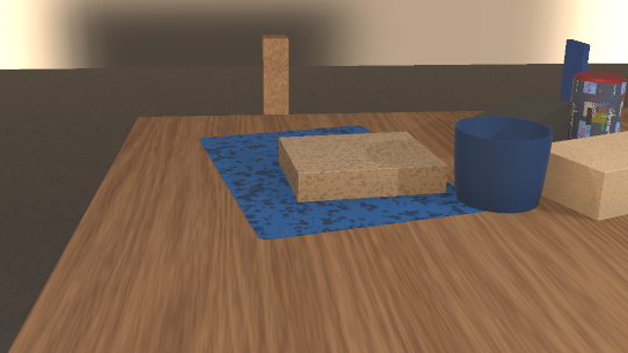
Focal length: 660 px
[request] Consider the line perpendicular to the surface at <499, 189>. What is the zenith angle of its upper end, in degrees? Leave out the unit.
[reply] 85
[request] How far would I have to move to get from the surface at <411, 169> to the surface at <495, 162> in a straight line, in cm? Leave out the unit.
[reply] 10.6
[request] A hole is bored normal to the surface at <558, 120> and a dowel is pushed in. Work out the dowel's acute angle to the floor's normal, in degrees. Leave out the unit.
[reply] 90
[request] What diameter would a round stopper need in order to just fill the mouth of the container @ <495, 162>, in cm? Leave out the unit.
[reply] 10.9
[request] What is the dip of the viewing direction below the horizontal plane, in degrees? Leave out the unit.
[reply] 20
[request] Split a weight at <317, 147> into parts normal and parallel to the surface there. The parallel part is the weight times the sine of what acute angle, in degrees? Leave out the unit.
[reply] 0
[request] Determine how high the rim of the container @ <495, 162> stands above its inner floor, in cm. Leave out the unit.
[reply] 8.6
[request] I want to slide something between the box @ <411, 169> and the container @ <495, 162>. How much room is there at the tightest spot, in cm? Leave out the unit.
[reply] 0.7
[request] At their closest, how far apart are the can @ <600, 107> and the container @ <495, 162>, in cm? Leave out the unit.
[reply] 21.8
